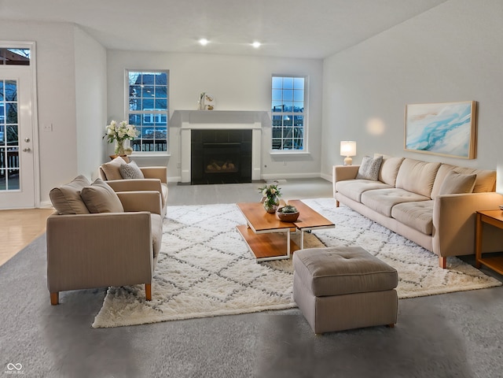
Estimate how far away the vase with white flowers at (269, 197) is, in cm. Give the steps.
Opposite edges: (269, 183), (272, 213)
Actual span ≈ 30.9 cm
Span in pixels = √((272 - 269)² + (213 - 183)²) = 30 px
Focal length ≈ 410 px
Distance from the camera = focal length · actual span / span in pixels = 410 · 30.9 / 30 = 422.3 cm
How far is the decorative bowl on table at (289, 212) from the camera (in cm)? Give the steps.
Opposite edges: (276, 213), (299, 213)
Actual span ≈ 22.4 cm
Span in pixels = 299 - 276 = 23 px
Distance from the camera = focal length · actual span / span in pixels = 410 · 22.4 / 23 = 399.3 cm
